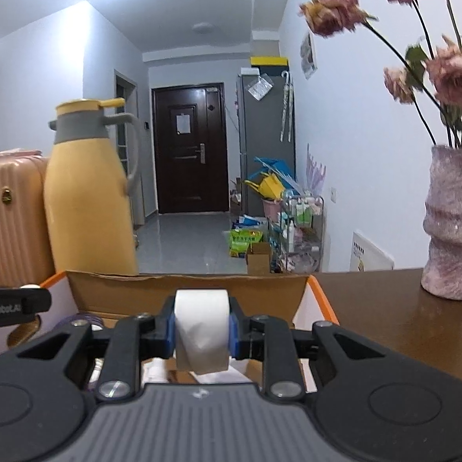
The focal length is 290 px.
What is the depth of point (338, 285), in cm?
44.9
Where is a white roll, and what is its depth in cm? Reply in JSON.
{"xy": [201, 311], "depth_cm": 11.5}
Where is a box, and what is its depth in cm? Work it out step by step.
Location: (260, 253)
Opposite edges: (246, 258), (271, 258)
Size in the image = 271 - 246 = 25 px
True size: about 18.3 cm
Depth = focal length * true size / size in the image = 290 * 18.3 / 25 = 212.3 cm
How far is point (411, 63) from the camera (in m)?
0.255
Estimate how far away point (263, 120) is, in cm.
273.8
